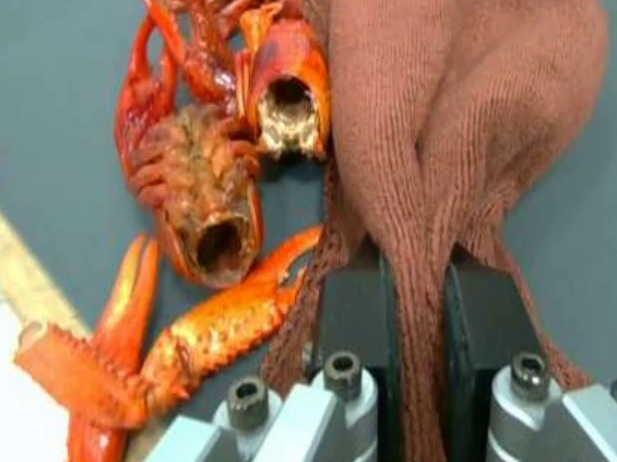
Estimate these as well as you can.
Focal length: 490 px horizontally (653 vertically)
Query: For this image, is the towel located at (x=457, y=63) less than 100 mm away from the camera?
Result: nope
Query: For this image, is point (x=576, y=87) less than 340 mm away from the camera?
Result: yep
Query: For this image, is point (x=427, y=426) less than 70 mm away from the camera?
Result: nope
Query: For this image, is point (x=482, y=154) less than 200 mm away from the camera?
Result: yep
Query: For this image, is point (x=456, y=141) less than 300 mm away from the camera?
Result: yep
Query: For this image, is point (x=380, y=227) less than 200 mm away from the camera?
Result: yep
